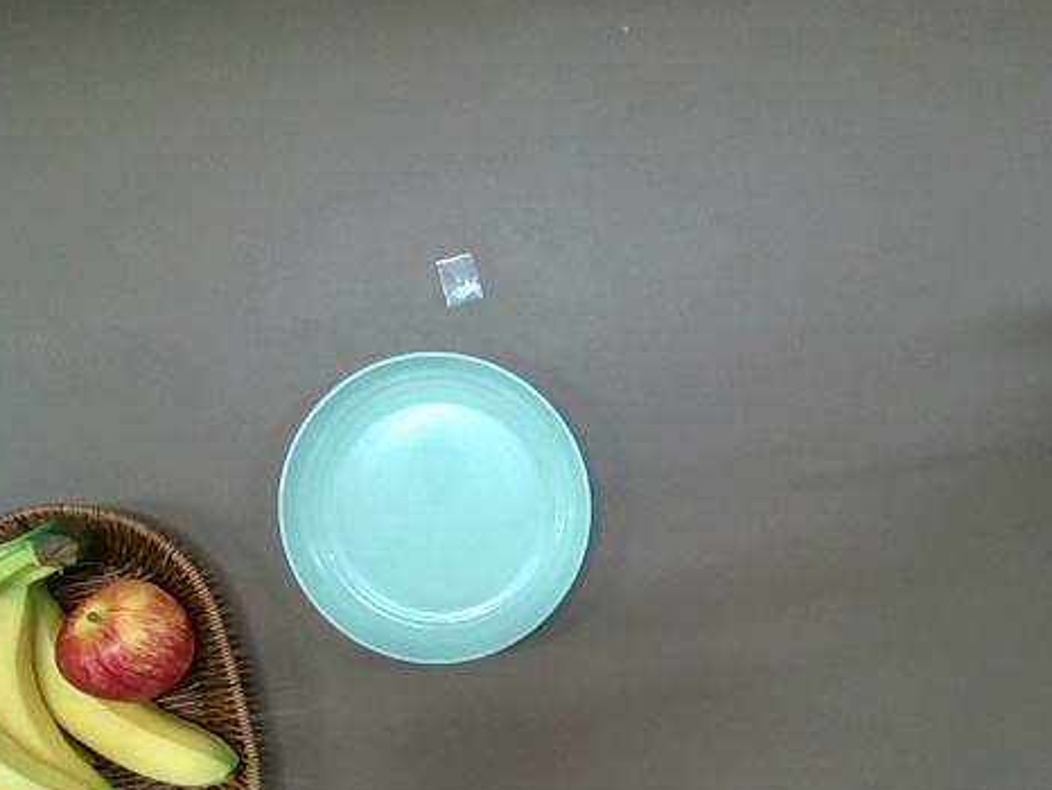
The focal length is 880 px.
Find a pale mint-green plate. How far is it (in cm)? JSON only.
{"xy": [434, 508], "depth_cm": 57.0}
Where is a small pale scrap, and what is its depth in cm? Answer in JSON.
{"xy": [461, 283], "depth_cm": 56.2}
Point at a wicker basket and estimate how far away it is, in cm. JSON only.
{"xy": [229, 709], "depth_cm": 56.7}
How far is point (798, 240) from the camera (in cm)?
55.5
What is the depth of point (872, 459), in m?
0.569
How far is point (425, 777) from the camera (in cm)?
59.6
